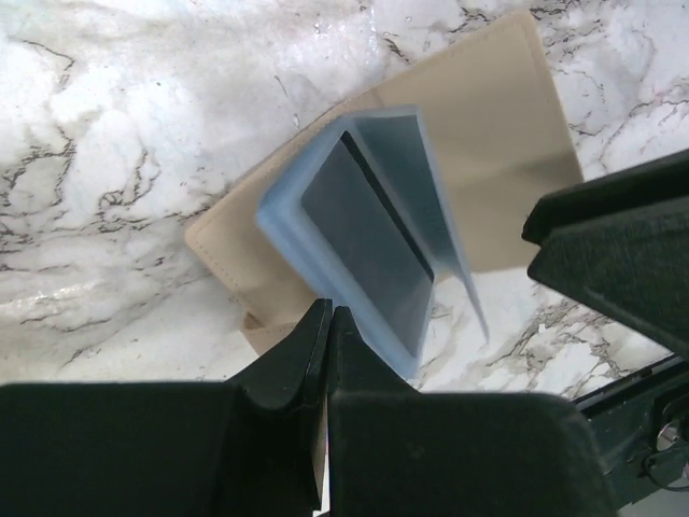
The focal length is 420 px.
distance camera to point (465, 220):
182 mm
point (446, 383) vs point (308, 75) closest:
point (308, 75)
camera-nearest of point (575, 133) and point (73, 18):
point (73, 18)
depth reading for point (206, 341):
189 mm
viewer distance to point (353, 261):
158 mm
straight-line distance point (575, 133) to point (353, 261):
158 mm
